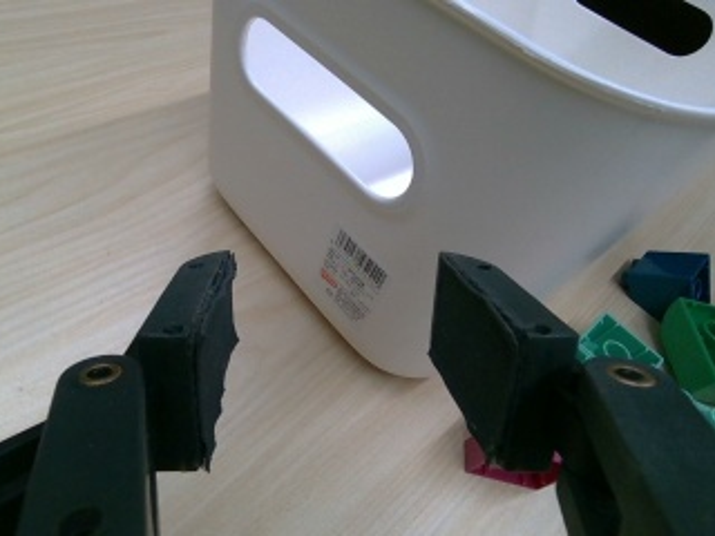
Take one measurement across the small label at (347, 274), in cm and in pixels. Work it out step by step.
True size ≈ 2.5 cm
Opposite edges: (327, 254), (373, 300)
Size in pixels = √((373 − 327)² + (300 − 254)²) = 65 px
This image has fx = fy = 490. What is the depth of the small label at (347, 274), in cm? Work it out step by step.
Depth = focal length × true size ÷ size in pixels = 490 × 2.5 ÷ 65 = 18.8 cm
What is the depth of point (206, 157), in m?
0.280
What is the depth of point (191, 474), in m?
0.174
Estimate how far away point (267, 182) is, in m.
0.201
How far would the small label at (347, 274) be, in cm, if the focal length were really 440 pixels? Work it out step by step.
Depth = focal length × true size ÷ size in pixels = 440 × 2.5 ÷ 65 = 16.9 cm
